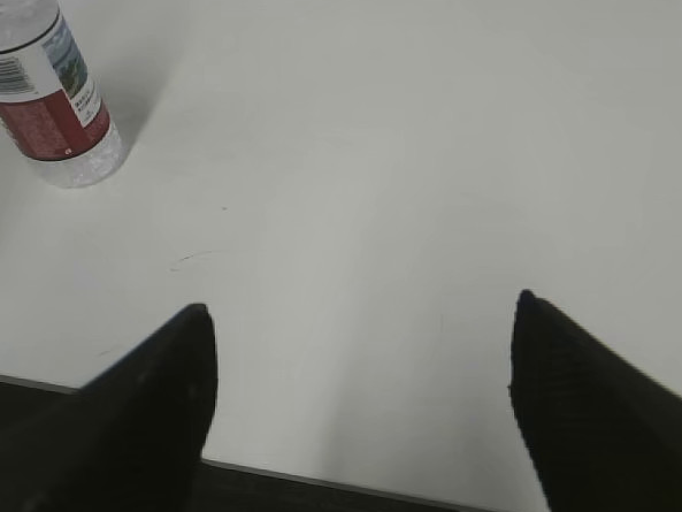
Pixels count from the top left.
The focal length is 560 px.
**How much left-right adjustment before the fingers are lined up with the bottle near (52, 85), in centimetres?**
left by 18.5 cm

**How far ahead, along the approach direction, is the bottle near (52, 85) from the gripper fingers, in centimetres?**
25.3 cm

